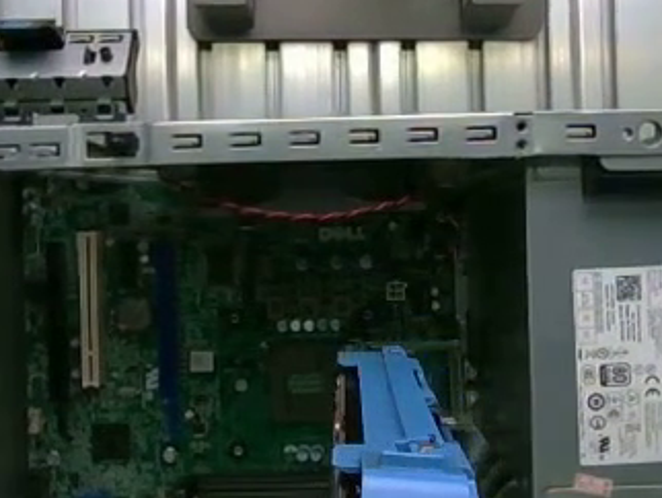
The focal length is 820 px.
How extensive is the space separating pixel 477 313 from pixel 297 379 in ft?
0.355

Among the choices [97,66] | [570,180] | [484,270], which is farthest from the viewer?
[484,270]

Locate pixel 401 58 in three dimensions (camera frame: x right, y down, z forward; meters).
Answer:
(0.042, -0.112, 0.472)

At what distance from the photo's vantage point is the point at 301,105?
0.472 meters

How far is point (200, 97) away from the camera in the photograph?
1.555 ft

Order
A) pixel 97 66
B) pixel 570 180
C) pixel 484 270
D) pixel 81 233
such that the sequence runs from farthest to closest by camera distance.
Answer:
pixel 81 233, pixel 484 270, pixel 97 66, pixel 570 180

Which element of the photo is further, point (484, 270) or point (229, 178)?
point (484, 270)

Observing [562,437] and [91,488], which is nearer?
[562,437]

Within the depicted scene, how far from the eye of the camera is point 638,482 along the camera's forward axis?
0.321 m

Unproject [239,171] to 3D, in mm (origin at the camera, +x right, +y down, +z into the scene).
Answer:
(-35, -30, 317)

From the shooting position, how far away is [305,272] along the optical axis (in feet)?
1.510

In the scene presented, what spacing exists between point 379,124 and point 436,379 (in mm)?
194

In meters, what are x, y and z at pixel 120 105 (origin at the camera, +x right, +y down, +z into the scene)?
(-0.091, -0.062, 0.350)

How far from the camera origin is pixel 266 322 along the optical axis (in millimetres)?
461

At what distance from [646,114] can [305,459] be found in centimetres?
26.8

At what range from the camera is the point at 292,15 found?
1.527 feet

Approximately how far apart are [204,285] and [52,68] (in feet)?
0.522

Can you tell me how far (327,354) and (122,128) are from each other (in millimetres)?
203

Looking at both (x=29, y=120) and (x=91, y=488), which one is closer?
(x=29, y=120)

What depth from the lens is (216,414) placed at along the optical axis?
0.463 metres

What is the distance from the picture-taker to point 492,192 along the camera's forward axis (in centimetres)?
38.4

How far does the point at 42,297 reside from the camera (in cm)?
46.1
